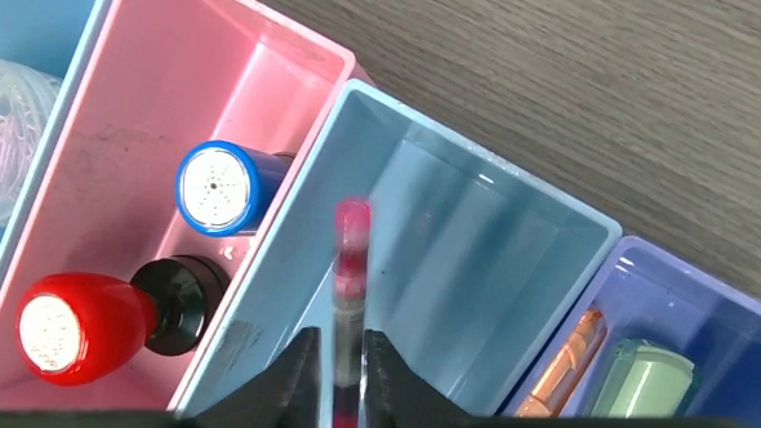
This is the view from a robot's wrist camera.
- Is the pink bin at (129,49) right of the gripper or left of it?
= left
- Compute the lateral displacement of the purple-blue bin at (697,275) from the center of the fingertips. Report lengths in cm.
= 7.6 to the right
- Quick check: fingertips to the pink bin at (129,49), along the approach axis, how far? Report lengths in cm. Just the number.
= 6.9
